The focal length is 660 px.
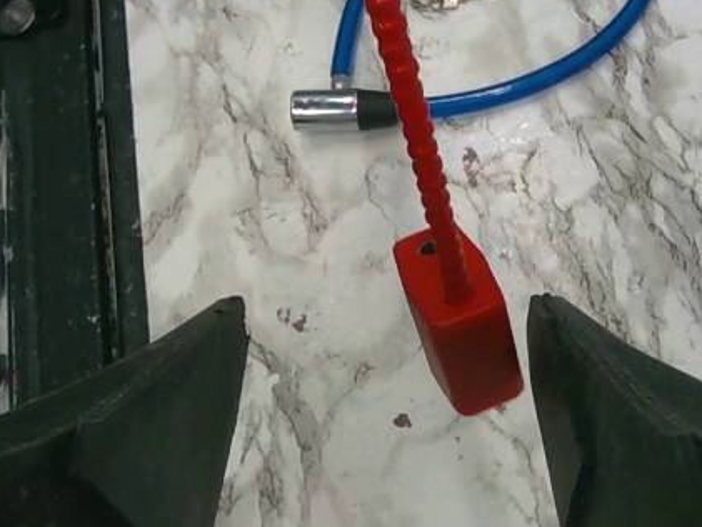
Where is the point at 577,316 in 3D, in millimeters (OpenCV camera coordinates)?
(43, 10, 120)

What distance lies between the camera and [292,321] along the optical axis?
37.8 cm

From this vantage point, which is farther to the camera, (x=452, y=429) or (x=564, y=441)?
(x=452, y=429)

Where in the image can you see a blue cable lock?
(587, 55)

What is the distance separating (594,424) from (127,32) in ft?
1.502

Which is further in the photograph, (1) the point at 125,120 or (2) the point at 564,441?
(1) the point at 125,120

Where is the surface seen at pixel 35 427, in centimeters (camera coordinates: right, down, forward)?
(-3.9, 2.0, 8.6)

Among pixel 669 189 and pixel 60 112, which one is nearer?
pixel 669 189

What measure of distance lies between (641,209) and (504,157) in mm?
80

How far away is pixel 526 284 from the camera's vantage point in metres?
0.345

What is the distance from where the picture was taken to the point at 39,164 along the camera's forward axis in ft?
1.500

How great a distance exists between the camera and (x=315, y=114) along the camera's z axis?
1.239ft

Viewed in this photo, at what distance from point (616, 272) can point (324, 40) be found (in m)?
0.232

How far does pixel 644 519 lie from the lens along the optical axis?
7.6 centimetres

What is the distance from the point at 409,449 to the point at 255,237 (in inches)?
5.97

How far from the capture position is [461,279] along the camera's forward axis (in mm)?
130

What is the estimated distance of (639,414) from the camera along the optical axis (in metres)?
0.079

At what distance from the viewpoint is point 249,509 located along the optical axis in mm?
360
